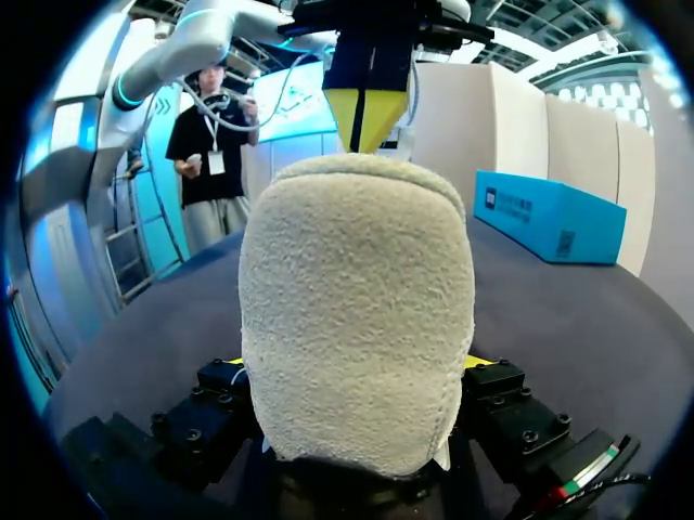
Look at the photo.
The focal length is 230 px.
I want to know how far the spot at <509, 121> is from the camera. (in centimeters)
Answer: 118 centimeters.
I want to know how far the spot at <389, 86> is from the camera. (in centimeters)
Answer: 8 centimeters.
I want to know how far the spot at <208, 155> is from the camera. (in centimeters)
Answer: 83 centimeters.
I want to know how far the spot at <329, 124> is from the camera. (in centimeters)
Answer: 141 centimeters.
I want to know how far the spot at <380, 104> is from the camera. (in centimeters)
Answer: 9 centimeters.
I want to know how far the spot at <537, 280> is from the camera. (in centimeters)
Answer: 25 centimeters.
